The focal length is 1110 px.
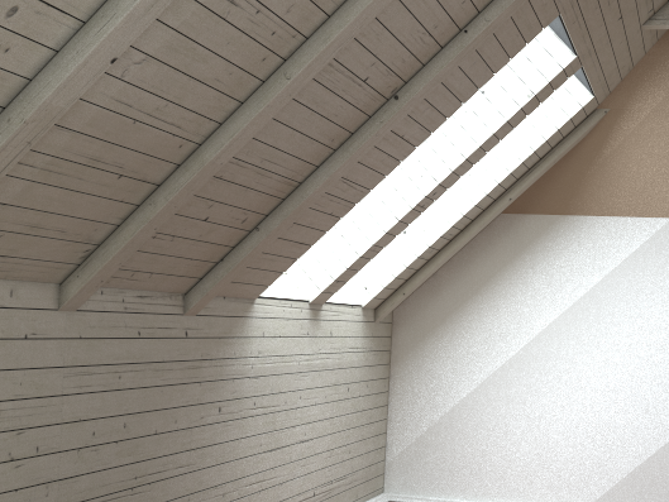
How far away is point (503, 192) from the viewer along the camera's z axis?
179 inches

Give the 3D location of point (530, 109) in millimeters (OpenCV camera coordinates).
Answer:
(666, -478, 3798)

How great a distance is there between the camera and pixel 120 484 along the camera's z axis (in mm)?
2663

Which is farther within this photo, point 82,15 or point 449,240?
point 449,240

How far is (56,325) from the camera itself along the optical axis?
2390mm

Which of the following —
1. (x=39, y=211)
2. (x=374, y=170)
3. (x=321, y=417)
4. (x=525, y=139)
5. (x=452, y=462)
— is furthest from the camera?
(x=452, y=462)

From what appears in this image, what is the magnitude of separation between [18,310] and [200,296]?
2.46 ft

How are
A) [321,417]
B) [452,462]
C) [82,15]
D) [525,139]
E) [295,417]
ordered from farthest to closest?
[452,462]
[525,139]
[321,417]
[295,417]
[82,15]

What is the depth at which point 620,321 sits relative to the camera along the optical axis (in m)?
4.64

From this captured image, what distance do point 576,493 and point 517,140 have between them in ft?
5.00

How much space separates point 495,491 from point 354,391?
84 centimetres

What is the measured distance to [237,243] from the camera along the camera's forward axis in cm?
293

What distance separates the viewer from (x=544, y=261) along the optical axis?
15.6ft

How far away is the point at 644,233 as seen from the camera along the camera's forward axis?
15.2 feet

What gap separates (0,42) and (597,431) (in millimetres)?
3558

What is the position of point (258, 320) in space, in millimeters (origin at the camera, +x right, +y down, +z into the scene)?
(-234, 218, 3460)

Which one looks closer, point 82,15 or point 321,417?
point 82,15

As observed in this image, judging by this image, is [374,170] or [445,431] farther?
[445,431]

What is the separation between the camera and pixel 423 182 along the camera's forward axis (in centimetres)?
379

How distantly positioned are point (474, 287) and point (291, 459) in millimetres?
1431

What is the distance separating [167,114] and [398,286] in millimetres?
2603

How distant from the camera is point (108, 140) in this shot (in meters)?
2.06

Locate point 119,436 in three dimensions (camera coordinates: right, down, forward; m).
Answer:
(-0.51, 0.44, 2.65)
